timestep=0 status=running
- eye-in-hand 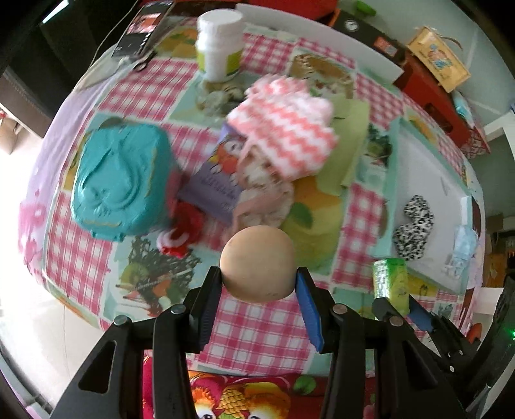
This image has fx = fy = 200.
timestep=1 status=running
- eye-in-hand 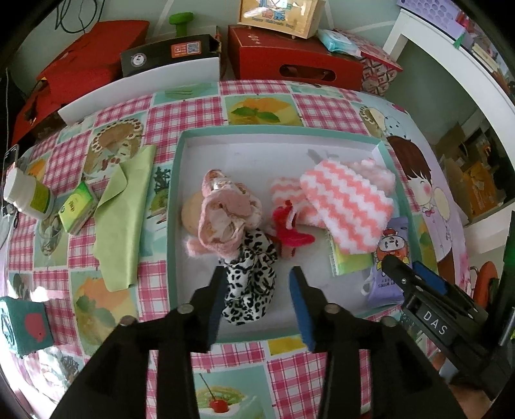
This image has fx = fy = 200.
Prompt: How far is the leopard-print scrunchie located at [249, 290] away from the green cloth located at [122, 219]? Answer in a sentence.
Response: The Euclidean distance from the leopard-print scrunchie located at [249, 290] to the green cloth located at [122, 219] measures 16.9cm.

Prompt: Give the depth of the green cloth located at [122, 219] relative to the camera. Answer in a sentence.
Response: The distance from the camera to the green cloth located at [122, 219] is 19.7cm.

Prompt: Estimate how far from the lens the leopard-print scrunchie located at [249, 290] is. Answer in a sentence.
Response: The leopard-print scrunchie located at [249, 290] appears at a camera distance of 16.3cm.

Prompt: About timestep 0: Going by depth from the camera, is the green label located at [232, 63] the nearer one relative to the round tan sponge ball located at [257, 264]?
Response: Nope.

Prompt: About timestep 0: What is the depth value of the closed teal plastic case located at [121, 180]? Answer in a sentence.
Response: The distance from the camera to the closed teal plastic case located at [121, 180] is 10.3cm.

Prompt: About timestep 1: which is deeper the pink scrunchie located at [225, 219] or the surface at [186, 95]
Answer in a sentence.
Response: Comparing the surface at [186, 95] and the pink scrunchie located at [225, 219], the more distant object is the surface at [186, 95].

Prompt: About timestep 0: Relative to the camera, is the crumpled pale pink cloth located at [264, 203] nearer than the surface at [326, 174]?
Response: Yep.

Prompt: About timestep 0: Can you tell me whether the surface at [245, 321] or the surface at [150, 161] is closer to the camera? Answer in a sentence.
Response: Looking at the surface at [245, 321] and the surface at [150, 161], what sits nearer the lens is the surface at [150, 161].

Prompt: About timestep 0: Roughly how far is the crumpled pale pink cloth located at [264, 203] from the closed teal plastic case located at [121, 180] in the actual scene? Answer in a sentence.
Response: Taking depth into account, the crumpled pale pink cloth located at [264, 203] and the closed teal plastic case located at [121, 180] are 11.4cm apart.

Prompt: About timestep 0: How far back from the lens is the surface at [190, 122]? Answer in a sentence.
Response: The camera sees the surface at [190, 122] at a depth of 20.4cm.

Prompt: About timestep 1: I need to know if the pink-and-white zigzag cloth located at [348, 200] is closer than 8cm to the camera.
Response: Nope.

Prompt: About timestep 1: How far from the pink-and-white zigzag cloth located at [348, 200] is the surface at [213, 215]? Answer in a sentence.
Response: The distance separating the surface at [213, 215] and the pink-and-white zigzag cloth located at [348, 200] is roughly 12.0cm.

